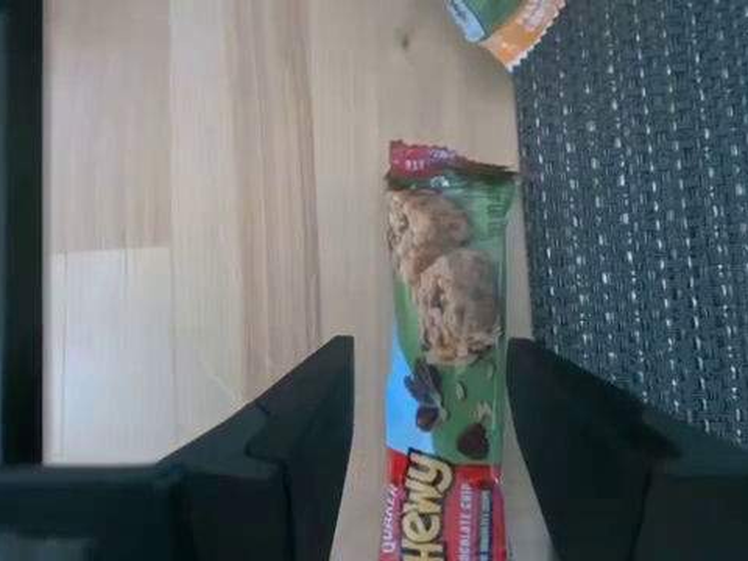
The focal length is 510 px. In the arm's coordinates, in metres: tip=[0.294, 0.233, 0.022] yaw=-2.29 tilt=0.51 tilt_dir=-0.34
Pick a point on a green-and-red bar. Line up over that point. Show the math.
Green-and-red bar: at (443, 359)
Going straight down, the gripper lands at: (447, 362)
Gap right in the image ≈ -0.001 m
Gap up in the image ≈ 0.001 m
Image right, in the arm's axes = (cos(yaw), sin(yaw)) = (cos(-2.29), sin(-2.29)) = (-0.659, -0.752)
Image up, in the arm's axes = (-sin(yaw), cos(yaw)) = (0.752, -0.659)
Move = gap right × image right + gap up × image up = -0.001 × (-0.659, -0.752) + 0.001 × (0.752, -0.659) = (0.001, 0.000) m
New position = tip + move = (0.294, 0.233) + (0.001, 0.000) = (0.295, 0.233) m
Distance to move = √(0.001² + 0.000²) = 0.001 m
Lined up before the move (within 0.02 m)? 0.001 < 0.02, so yes
